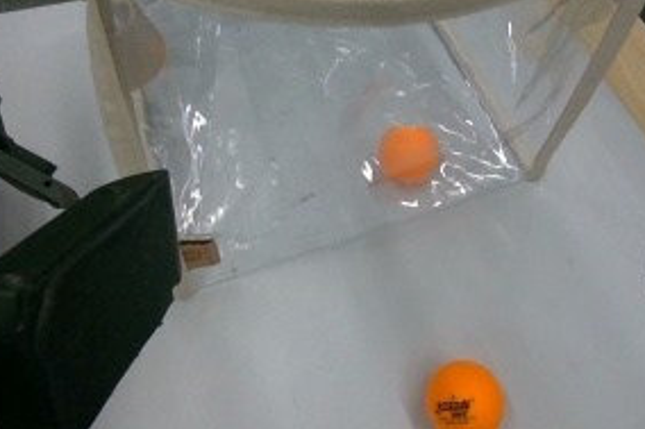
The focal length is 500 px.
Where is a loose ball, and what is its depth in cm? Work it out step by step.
Position in the image: (466, 396)
Opposite edges: (425, 394), (503, 394)
Size in the image = 503 - 425 = 78 px
True size ≈ 3.8 cm
Distance from the camera = focal length × true size / size in the image = 500 × 3.8 / 78 = 24.4 cm
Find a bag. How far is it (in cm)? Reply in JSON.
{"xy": [348, 114], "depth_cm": 36.1}
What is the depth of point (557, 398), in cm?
27.8
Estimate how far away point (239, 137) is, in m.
0.344
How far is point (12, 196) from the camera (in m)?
0.309
